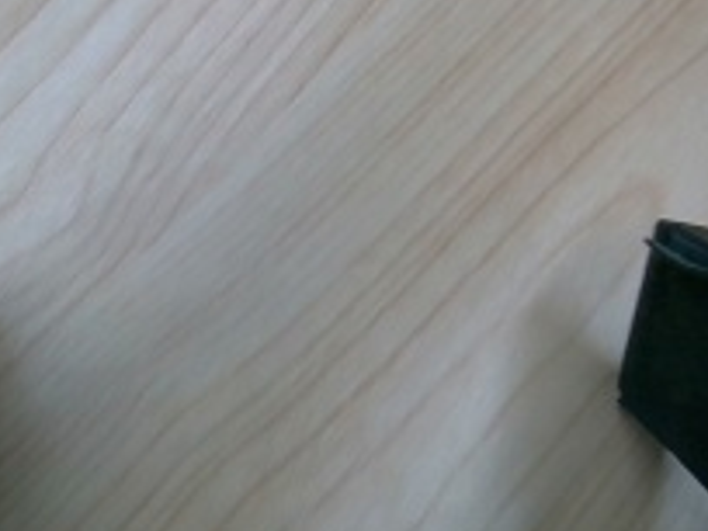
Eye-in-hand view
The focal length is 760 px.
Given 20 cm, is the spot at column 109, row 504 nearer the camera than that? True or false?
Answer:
true
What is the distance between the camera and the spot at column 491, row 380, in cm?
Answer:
10.2 cm
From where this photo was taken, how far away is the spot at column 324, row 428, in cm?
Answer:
9.6 cm
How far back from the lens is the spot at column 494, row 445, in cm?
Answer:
9.9 cm
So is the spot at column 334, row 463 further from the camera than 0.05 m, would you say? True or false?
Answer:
true
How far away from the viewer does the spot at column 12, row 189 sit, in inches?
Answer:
3.9 in
